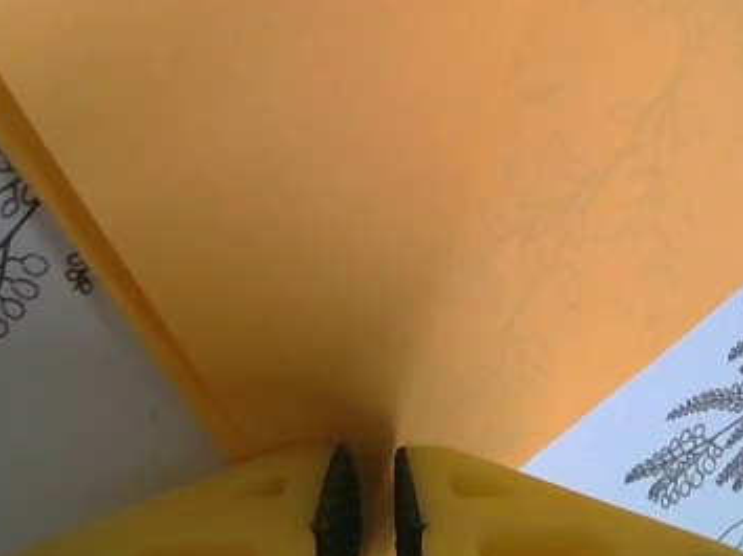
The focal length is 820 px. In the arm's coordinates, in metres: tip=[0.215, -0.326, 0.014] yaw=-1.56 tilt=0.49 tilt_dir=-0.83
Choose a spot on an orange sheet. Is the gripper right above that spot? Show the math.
Orange sheet: pixel (385, 11)
Spot straight below the gripper: (369, 480)
Gap right in the image ≈ 0.002 m
Gap up in the image ≈ 0.053 m
Image right, in the arm's axes = (cos(yaw), sin(yaw)) = (cos(-1.56), sin(-1.56)) = (0.011, -1.000)
Image up, in the arm's axes = (-sin(yaw), cos(yaw)) = (1.000, 0.011)
Move = gap right · image right + gap up · image up = 0.002 · (0.011, -1.000) + 0.053 · (1.000, 0.011) = (0.053, -0.001) m
New position = tip + move = (0.215, -0.326) + (0.053, -0.001) = (0.268, -0.327) m
Length of the move = √(0.053² + (-0.001)²) = 0.053 m
Lined up (within 0.02 m)? 0.053 ≥ 0.02, so no
